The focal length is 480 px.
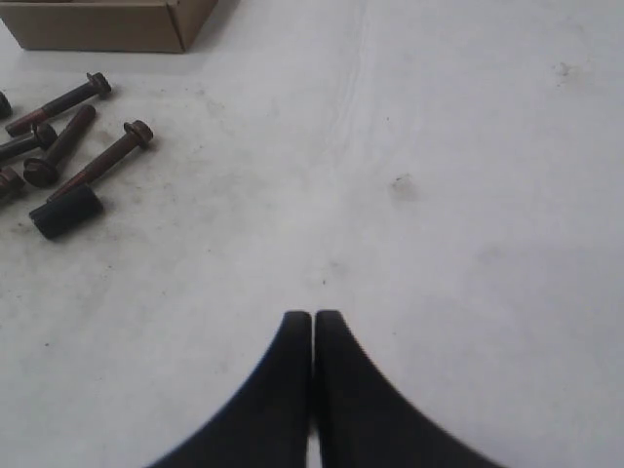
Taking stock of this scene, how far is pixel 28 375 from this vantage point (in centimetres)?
22.3

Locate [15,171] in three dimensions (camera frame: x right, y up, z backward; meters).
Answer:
(-0.194, 0.027, -0.313)

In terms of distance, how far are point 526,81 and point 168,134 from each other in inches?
9.69

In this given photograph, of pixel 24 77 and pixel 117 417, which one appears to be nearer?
pixel 117 417

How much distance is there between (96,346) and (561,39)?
0.366m

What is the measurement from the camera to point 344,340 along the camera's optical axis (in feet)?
0.323

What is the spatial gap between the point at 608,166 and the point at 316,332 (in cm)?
24.4

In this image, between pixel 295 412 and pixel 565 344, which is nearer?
pixel 295 412

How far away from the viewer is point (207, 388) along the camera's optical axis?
0.212 m

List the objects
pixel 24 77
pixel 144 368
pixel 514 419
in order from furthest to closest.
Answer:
pixel 24 77, pixel 144 368, pixel 514 419

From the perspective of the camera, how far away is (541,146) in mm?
287

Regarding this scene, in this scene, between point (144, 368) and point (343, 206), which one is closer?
point (144, 368)

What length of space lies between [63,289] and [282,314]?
117 mm

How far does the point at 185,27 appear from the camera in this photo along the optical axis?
0.382 metres

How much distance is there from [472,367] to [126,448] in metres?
0.149

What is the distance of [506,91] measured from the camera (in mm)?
323

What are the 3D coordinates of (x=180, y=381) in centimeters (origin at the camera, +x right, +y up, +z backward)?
(-5.9, -7.5, -21.5)

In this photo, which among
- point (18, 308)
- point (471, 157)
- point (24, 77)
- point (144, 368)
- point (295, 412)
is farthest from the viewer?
point (24, 77)

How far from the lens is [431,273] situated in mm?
238

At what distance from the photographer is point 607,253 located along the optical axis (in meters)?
0.237

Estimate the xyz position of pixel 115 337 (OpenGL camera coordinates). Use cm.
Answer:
(-9.5, -6.0, -23.1)

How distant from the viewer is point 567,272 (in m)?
0.232

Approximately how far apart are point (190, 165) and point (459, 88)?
0.189 meters
